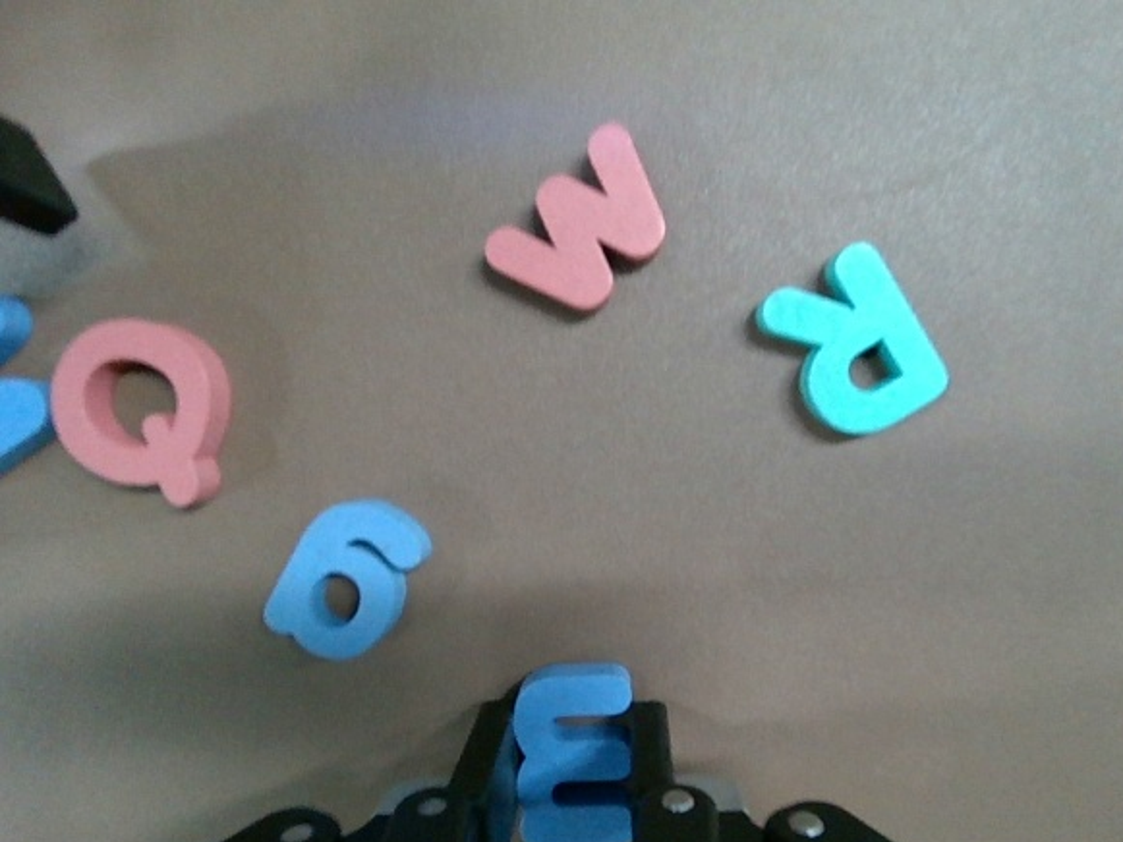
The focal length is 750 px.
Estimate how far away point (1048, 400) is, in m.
0.151
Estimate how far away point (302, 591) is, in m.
0.149
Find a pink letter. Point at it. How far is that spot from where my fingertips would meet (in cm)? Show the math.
Where the fingertips would meet: pixel (573, 738), depth ≈ 16.4 cm
Pink letter: pixel (174, 462), depth ≈ 14.7 cm
Forward = object depth - fingertip depth = 14.7 - 16.4 = -1.7 cm
Right of the fingertips ≈ -7.8 cm
Down from the fingertips ≈ -6.1 cm
Straight-line distance = sqrt(forward^2 + right^2 + down^2) = sqrt((-1.7)^2 + (-7.8)^2 + (-6.1)^2) = 10.0 cm
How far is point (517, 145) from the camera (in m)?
0.150
